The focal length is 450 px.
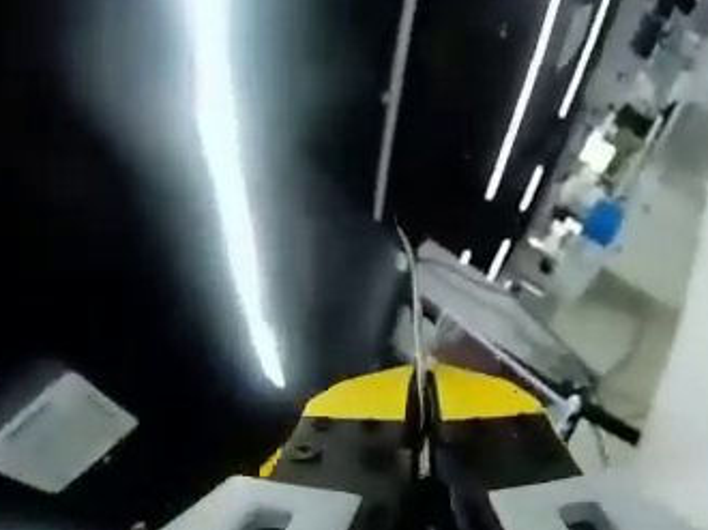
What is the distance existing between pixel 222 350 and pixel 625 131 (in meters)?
4.335

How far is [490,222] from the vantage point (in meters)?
5.271

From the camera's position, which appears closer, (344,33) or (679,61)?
(344,33)

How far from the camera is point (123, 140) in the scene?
1966 millimetres

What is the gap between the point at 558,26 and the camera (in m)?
3.800

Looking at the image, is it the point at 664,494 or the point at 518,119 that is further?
the point at 518,119

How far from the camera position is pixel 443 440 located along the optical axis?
0.269 feet

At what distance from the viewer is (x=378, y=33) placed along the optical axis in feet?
8.794

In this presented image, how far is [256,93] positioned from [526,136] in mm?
3351

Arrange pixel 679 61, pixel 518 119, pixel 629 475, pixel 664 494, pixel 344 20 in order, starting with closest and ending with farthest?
pixel 664 494 → pixel 629 475 → pixel 344 20 → pixel 679 61 → pixel 518 119

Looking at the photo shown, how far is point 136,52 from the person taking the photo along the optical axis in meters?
1.709

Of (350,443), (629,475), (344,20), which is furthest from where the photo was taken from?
(344,20)

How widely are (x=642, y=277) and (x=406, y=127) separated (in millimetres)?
2316

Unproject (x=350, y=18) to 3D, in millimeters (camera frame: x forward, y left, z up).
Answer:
(2468, 56, 1479)

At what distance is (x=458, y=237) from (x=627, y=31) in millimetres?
3000

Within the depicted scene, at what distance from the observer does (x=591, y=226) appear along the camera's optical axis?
9.274 feet

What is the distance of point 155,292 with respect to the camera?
8.616 feet

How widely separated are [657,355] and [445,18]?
3031 mm

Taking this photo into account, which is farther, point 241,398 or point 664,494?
point 241,398

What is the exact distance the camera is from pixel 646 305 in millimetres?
2850

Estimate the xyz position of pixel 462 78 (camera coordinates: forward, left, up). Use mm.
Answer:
(3738, -955, 1662)

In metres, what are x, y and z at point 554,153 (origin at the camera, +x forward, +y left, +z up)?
(4.694, -2.274, 1.224)

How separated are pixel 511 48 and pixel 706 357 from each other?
160.29 inches
